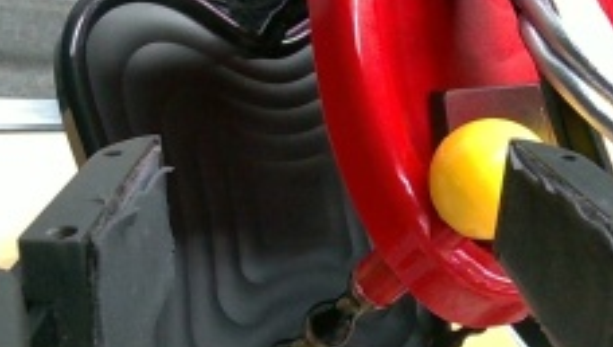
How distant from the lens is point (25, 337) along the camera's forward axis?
0.200 feet

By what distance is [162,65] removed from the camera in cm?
35.2

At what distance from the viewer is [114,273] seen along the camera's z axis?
0.256ft

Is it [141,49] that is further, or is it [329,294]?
[329,294]

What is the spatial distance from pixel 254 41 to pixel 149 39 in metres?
0.082

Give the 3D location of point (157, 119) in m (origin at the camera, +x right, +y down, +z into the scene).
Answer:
(-0.088, -0.031, 0.344)

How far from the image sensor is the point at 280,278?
388 mm

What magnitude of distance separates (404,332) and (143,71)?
266mm

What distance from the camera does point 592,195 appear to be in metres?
0.084

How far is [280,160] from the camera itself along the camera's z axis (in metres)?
0.406

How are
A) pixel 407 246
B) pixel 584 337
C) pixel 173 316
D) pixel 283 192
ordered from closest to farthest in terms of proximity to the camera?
pixel 584 337
pixel 407 246
pixel 173 316
pixel 283 192

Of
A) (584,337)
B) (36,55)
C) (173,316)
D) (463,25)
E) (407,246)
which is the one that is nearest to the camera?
(584,337)

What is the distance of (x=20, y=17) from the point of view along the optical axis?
1.542 meters

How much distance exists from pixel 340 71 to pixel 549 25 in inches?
2.18

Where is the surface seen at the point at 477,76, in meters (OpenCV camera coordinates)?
(0.062, -0.035, 0.215)

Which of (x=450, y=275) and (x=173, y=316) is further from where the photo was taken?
(x=173, y=316)

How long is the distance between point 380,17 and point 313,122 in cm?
25.4

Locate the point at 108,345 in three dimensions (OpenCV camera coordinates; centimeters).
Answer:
(-2.7, 2.3, 7.8)

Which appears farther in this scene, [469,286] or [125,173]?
[469,286]

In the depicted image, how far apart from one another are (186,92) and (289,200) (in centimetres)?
10.2

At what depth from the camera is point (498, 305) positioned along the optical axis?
17.7 cm

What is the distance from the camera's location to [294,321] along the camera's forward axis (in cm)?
38.7

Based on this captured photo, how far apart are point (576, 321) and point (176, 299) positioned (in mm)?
280
